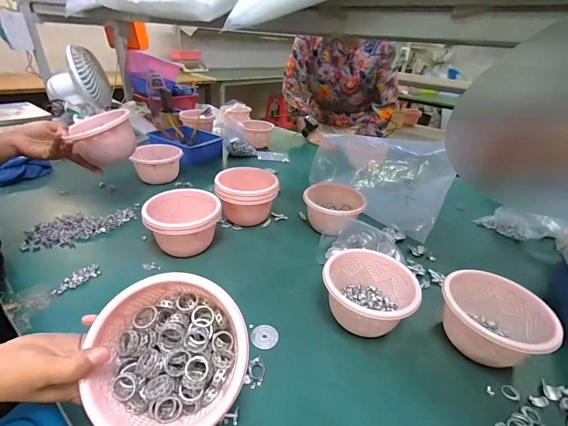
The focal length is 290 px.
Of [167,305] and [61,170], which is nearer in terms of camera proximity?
[167,305]

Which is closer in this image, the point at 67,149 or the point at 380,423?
the point at 380,423

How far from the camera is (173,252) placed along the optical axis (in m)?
0.58

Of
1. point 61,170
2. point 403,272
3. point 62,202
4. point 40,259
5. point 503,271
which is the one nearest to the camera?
point 403,272

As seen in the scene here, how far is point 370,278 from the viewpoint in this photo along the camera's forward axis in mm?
537

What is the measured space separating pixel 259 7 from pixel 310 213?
429mm

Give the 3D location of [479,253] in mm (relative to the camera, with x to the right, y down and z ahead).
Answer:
(483, 101, 717)

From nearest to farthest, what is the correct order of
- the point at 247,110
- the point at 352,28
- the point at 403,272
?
the point at 352,28
the point at 403,272
the point at 247,110

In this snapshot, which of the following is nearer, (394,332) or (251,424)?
(251,424)

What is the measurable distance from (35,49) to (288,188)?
3.766ft

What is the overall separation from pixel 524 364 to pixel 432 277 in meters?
0.20

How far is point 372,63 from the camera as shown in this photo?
1.14m

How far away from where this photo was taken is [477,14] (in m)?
0.33

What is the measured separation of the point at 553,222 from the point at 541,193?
0.08m

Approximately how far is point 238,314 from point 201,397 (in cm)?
9.0

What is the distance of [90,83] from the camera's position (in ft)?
3.25

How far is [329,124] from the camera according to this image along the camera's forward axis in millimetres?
1435

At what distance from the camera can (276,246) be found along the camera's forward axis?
25.74 inches

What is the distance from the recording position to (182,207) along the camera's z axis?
0.65m

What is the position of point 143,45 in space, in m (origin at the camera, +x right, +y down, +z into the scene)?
(-0.675, -0.803, 1.393)

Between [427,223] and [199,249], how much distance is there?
538 mm

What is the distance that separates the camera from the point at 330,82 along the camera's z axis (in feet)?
4.05

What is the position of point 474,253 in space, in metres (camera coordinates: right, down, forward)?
(0.472, 0.101, 0.721)
